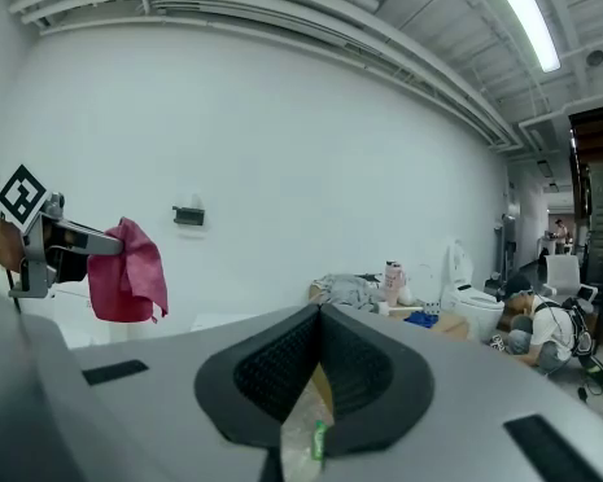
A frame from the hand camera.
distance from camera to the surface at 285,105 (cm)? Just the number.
118.3
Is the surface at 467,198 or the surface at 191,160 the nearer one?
surface at 191,160
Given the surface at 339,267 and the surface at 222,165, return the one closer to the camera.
surface at 222,165
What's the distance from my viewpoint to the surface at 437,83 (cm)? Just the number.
120.9
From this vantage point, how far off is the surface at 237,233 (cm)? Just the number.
118.9
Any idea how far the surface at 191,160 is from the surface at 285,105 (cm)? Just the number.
73.9
